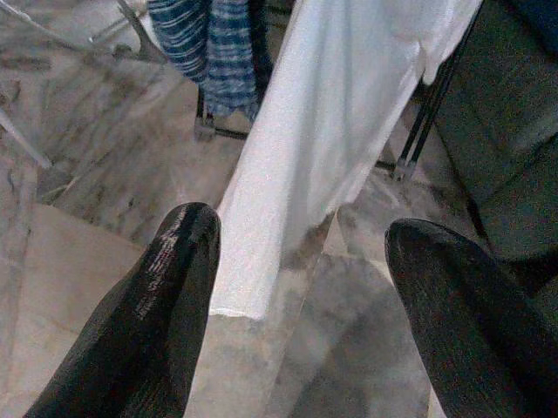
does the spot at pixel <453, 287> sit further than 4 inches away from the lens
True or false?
false
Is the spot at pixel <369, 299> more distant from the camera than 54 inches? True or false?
false
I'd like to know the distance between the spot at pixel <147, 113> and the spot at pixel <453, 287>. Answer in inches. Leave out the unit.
42.4
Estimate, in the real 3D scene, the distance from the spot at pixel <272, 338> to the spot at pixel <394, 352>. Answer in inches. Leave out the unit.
10.5
